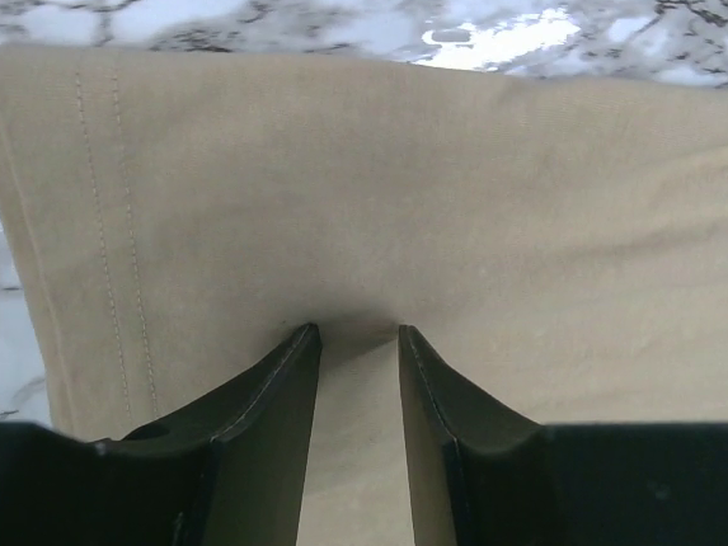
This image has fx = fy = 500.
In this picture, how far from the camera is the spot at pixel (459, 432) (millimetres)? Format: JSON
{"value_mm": 72}
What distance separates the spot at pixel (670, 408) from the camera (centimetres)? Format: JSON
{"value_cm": 18.9}
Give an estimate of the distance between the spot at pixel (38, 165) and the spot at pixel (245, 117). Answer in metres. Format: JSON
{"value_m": 0.052}
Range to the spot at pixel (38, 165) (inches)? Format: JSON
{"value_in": 4.8}
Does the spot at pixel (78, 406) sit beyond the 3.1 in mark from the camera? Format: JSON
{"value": true}
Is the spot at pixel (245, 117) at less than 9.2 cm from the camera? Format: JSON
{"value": false}
